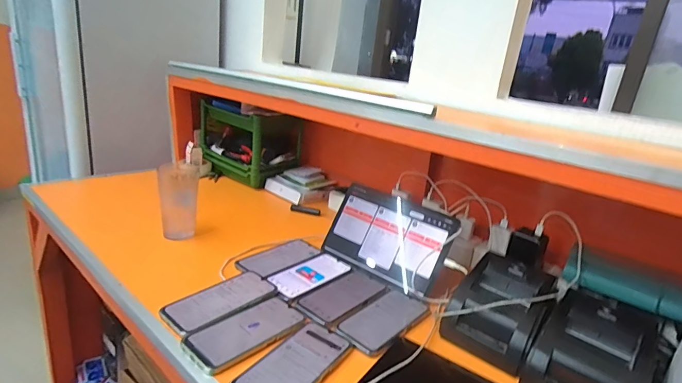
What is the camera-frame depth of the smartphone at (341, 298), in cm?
68.7
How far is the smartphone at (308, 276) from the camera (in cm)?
73.2
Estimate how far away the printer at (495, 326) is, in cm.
62.3
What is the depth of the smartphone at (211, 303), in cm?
62.4
